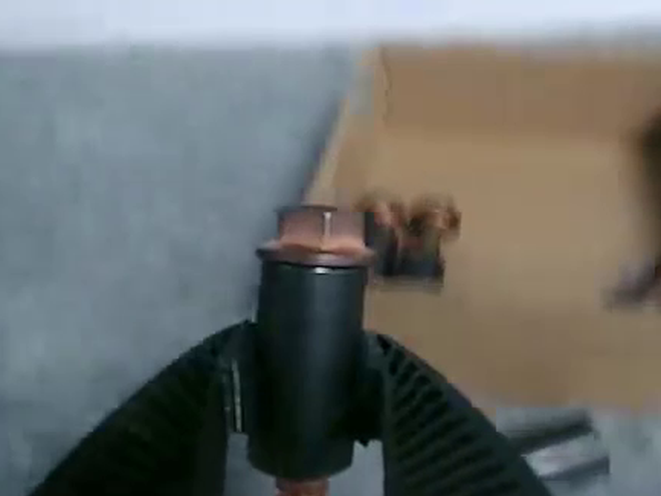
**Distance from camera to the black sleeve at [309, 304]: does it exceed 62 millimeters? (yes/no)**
Yes

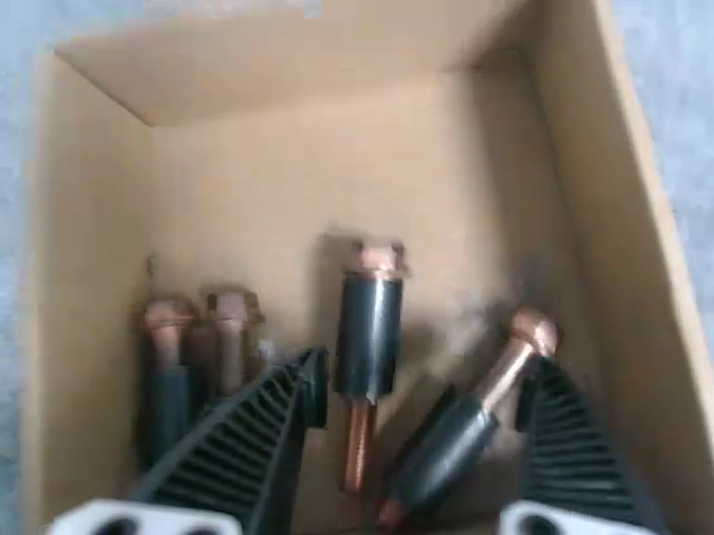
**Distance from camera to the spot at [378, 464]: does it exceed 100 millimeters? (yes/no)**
Yes

